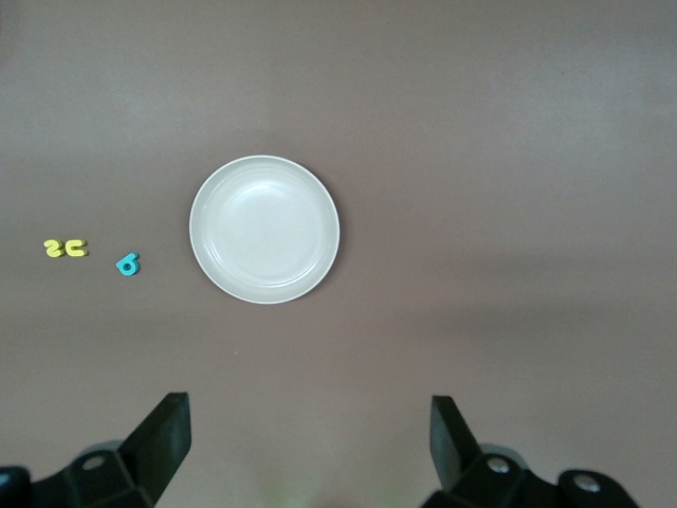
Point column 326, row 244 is 0.015 meters above the table.
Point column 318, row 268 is 0.016 meters above the table.
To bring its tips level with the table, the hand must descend 0.410 meters.
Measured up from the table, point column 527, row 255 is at 0.000 meters.
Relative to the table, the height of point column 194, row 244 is 0.026 meters.
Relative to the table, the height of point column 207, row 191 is 0.019 meters.
